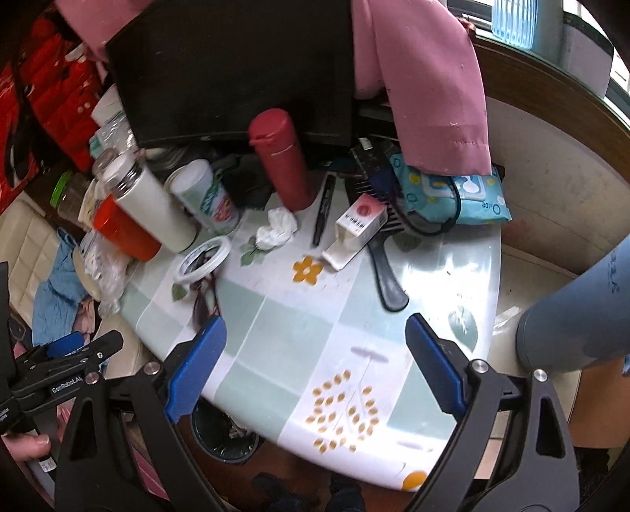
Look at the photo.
Query: How far apart are the spot at pixel (405, 247) and the spot at pixel (388, 89) in real space, point to point?
Result: about 8 in
Query: How far off is the spot at pixel (206, 353) from whoever took this picture?
Result: about 3 in
Query: distance from camera to the spot at pixel (405, 247)?
Result: about 13 in
Query: Need depth of the spot at pixel (415, 327) from the camera.
Result: about 4 in
Query: Which is farther out, the spot at pixel (158, 381) or the spot at pixel (247, 172)?
Result: the spot at pixel (247, 172)
